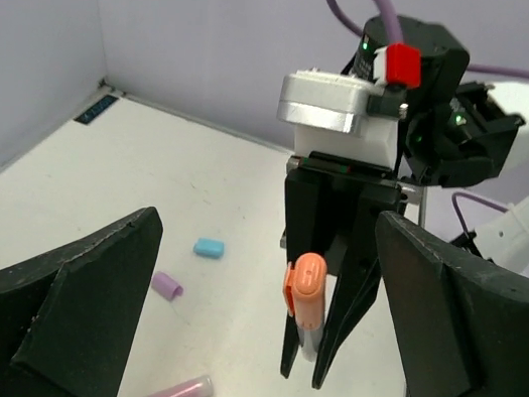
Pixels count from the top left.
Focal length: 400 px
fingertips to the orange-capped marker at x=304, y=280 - 1.5 inches
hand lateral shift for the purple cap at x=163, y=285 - left: 6.2 inches
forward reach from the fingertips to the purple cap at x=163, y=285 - 5.6 inches
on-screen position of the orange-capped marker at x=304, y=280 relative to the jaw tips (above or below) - below
